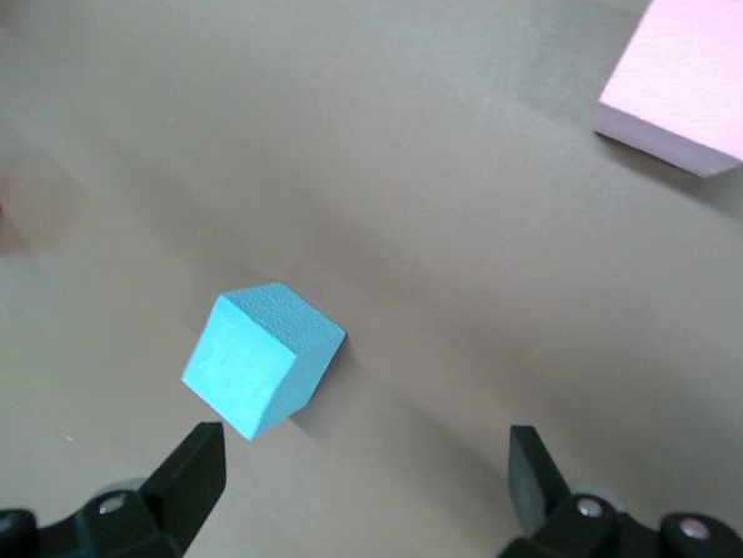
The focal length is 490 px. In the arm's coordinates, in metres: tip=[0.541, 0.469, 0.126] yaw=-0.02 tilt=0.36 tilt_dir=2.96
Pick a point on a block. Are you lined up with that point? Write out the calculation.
Block: at (262, 359)
Where the gripper would land: (461, 345)
Error right in the image ≈ -0.100 m
Error up in the image ≈ -0.002 m
Image right, in the arm's axes = (cos(yaw), sin(yaw)) = (cos(-0.02), sin(-0.02)) = (1.000, -0.020)
Image up, in the arm's axes = (-sin(yaw), cos(yaw)) = (0.020, 1.000)
Move = error right × image right + error up × image up = -0.100 × (1.000, -0.020) + (-0.002) × (0.020, 1.000) = (-0.100, 0.000) m
New position = tip + move = (0.541, 0.469) + (-0.100, 0.000) = (0.441, 0.469) m
Length of the move = √((-0.100)² + 0.000²) = 0.100 m
Lined up (within 0.02 m)? 0.100 ≥ 0.02, so no
